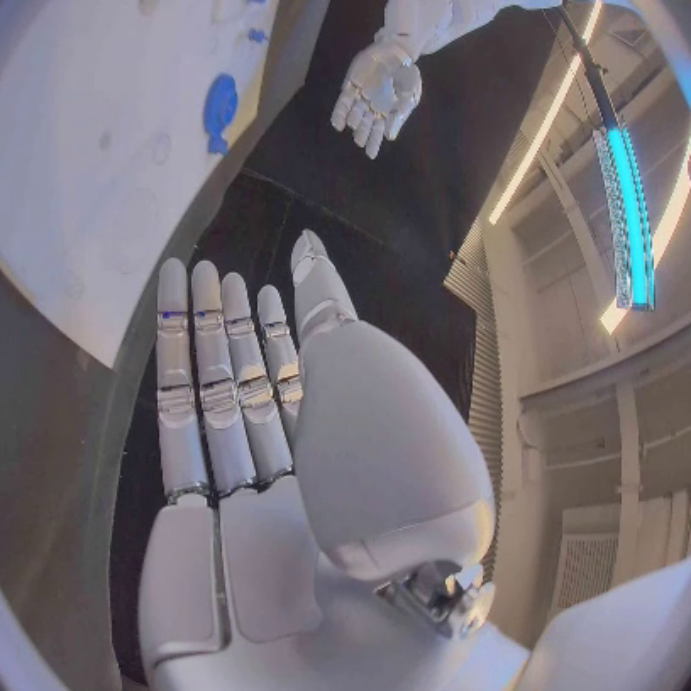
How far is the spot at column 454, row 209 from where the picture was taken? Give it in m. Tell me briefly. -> Close to 1.012 m.
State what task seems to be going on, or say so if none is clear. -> No clear task; the nearest hand is empty
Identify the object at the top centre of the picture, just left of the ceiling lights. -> It is a white robotic hand with its fingers pointing down.
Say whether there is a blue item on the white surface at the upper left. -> Yes, there is a blue item on the white surface.
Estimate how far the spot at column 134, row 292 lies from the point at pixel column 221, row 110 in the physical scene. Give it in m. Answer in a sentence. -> It comes to 0.188 m.
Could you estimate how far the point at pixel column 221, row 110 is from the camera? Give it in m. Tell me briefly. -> Roughly 0.182 m from the viewpoint.
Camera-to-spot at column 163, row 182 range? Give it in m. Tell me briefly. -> 0.160 m or so.
